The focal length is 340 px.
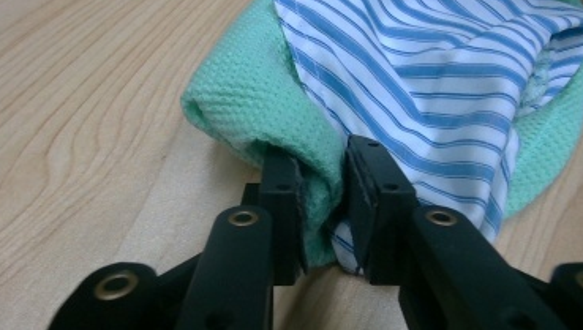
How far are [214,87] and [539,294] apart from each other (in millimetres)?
85

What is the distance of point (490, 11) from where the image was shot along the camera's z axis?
136mm

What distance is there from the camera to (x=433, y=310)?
6.3cm

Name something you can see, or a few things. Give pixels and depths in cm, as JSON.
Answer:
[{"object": "green waffle cloth", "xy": [259, 100], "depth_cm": 9.2}, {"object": "blue-striped cloth", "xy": [430, 78], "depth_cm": 12.0}]

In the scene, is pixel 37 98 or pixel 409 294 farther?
pixel 37 98

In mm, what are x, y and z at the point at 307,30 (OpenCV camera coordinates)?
(5, -43, 111)

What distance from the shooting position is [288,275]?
0.076 m

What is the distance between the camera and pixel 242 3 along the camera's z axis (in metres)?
0.156

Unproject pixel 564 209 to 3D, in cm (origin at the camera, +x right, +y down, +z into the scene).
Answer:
(9.3, 1.5, 11.4)

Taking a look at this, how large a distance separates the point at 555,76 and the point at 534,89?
0.042 ft

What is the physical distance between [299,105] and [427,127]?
4.7cm

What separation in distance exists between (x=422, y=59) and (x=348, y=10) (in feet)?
0.105

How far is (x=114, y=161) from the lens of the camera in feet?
0.378

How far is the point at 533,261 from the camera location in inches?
4.12

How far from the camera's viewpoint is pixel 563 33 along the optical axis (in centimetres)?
13.3

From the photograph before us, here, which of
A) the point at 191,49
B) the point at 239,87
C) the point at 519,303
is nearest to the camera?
the point at 519,303

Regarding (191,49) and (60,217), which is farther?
(191,49)

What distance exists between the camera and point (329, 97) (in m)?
0.106
